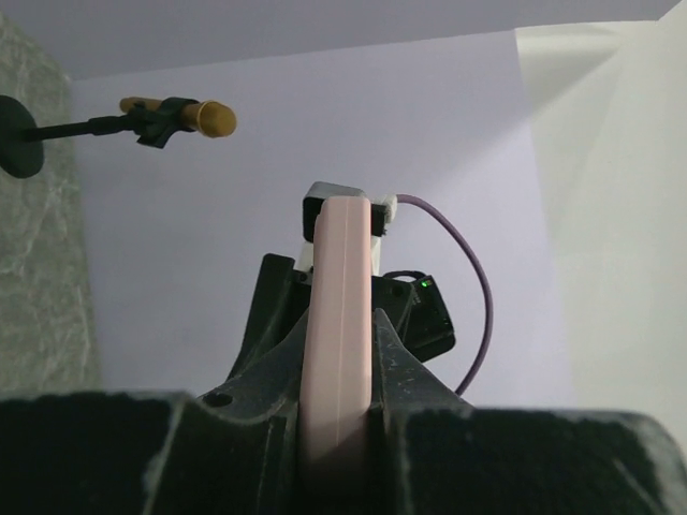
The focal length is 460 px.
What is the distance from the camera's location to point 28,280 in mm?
647

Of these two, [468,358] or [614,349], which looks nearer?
[468,358]

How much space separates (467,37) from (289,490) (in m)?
1.037

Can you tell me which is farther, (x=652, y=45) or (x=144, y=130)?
(x=652, y=45)

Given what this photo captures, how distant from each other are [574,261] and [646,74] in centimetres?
46.8

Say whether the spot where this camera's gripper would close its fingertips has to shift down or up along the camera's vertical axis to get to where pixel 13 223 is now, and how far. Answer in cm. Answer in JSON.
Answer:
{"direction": "up", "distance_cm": 6.3}

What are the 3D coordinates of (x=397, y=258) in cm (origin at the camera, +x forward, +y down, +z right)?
(89.4, 0.1, 10.6)

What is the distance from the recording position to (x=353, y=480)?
2.82 inches

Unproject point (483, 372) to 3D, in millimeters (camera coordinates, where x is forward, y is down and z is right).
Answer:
(885, 225, 274)

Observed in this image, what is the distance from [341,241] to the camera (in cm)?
10.1

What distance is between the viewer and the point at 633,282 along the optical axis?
38.52 inches

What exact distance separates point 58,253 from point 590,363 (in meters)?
1.017

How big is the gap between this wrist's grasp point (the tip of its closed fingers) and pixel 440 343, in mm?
267

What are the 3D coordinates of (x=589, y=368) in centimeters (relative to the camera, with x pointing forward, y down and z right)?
(95.4, 23.8, 52.7)

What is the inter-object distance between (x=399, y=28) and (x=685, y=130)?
69.8 cm

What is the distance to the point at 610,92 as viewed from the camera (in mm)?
999

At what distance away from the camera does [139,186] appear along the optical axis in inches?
34.41

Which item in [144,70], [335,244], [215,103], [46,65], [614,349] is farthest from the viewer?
[614,349]

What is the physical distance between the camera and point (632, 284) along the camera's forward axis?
3.208 feet

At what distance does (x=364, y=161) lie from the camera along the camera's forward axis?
90.7 centimetres

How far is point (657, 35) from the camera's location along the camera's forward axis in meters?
1.012

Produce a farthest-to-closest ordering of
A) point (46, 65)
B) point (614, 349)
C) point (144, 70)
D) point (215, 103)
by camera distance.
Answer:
point (614, 349), point (144, 70), point (46, 65), point (215, 103)

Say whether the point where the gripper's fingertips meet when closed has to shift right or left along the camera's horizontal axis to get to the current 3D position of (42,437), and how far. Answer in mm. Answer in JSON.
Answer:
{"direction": "left", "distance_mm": 24}

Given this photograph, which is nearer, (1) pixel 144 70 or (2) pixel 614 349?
(1) pixel 144 70

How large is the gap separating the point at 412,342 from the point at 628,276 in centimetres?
82.5

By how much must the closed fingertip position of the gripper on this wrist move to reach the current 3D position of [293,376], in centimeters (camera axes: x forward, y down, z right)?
(-6.0, 0.4, -1.2)

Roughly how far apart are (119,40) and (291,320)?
72.0 centimetres
